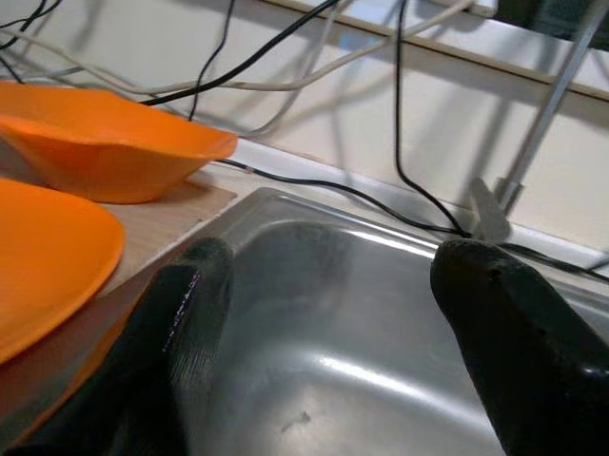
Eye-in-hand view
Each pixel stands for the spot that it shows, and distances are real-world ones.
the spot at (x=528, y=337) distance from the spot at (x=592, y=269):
52.4 centimeters.
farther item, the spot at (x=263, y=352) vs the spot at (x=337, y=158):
The spot at (x=337, y=158).
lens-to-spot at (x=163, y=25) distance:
48.2 centimeters.
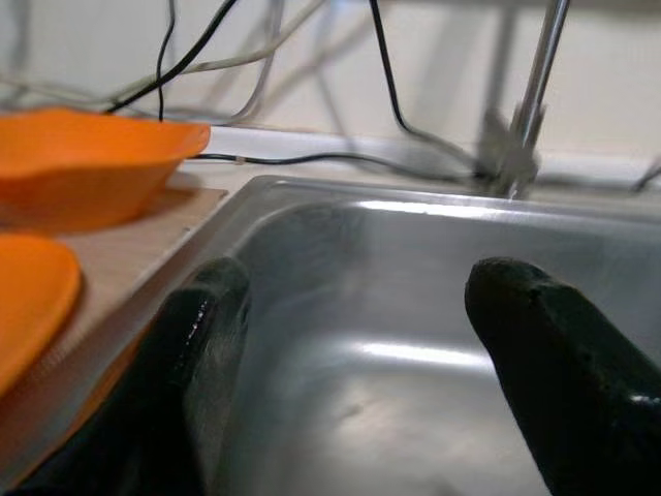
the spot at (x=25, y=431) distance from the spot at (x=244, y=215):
22.3 centimeters.
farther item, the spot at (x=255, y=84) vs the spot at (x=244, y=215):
The spot at (x=255, y=84).
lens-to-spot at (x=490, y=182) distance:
44.9 centimeters.
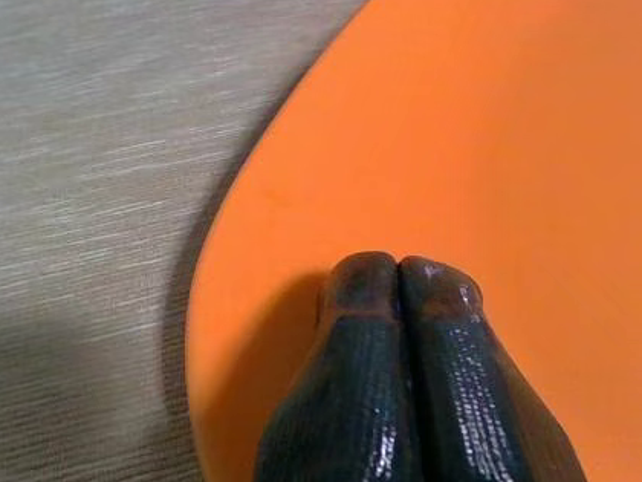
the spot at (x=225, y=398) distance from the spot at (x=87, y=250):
5.8 centimeters.
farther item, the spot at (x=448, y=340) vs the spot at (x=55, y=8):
The spot at (x=55, y=8).
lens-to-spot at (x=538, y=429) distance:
6.4 centimeters.
